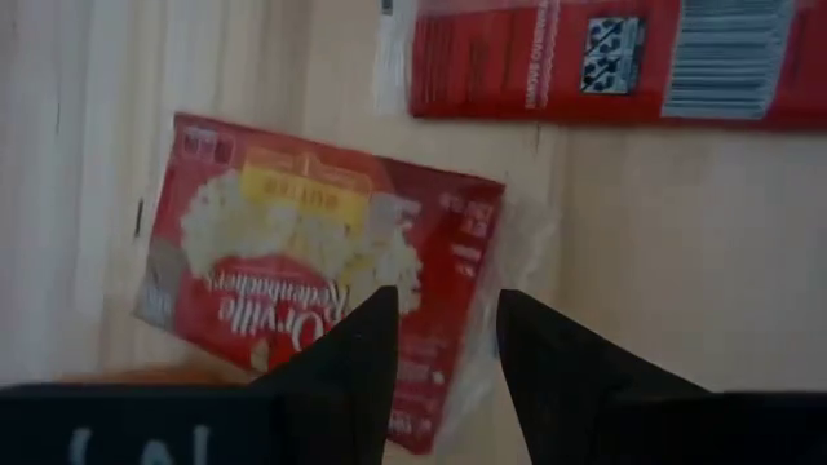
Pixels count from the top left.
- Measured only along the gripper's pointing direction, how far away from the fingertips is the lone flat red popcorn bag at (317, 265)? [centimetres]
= 6.8
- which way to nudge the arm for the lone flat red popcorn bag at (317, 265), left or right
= left
